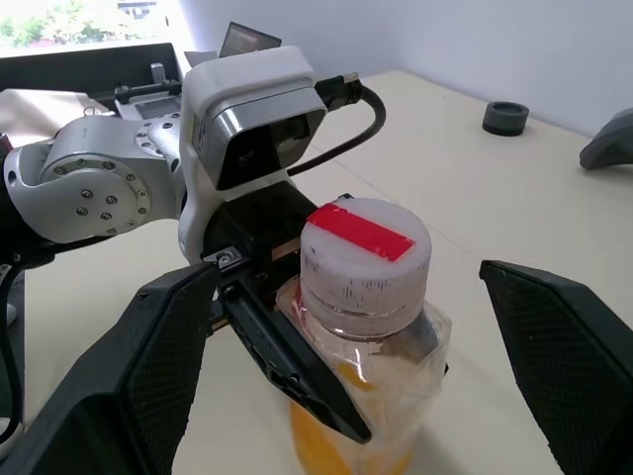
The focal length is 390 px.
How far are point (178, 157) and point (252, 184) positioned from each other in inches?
2.33

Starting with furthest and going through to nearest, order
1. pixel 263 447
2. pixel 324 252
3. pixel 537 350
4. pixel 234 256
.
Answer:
pixel 263 447 > pixel 234 256 > pixel 324 252 > pixel 537 350

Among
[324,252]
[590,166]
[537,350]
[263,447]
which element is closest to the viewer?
[537,350]

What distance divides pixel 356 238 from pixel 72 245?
0.214m

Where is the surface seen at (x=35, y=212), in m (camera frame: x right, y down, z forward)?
(-0.153, -0.015, 0.212)

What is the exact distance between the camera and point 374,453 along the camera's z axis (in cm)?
13.2

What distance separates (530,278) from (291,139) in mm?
100

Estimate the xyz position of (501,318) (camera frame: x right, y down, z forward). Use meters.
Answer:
(0.046, 0.019, 0.094)

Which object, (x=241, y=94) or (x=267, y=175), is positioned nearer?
(x=241, y=94)

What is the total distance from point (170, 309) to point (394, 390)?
3.13 inches

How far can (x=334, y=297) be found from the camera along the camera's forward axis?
112 millimetres

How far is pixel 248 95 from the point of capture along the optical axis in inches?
5.15

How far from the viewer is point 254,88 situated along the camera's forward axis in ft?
0.431

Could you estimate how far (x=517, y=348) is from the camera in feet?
0.283

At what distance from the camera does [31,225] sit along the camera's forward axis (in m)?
0.217

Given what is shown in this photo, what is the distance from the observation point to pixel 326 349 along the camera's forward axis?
125mm

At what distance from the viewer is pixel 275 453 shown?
237mm

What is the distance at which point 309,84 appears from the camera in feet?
0.463

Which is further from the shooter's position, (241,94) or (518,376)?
(241,94)

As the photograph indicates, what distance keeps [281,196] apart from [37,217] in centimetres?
14.3

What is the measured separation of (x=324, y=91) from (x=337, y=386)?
0.116m

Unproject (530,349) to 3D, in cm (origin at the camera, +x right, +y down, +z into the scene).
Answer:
(4.6, 2.3, 8.1)
